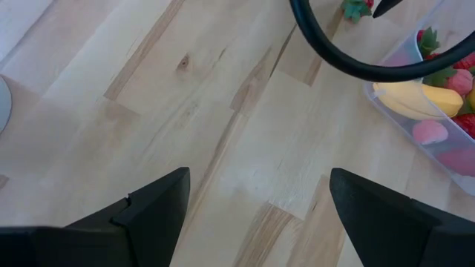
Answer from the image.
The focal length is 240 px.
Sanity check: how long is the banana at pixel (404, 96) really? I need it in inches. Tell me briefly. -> At full length, the banana at pixel (404, 96) measures close to 3.2 inches.
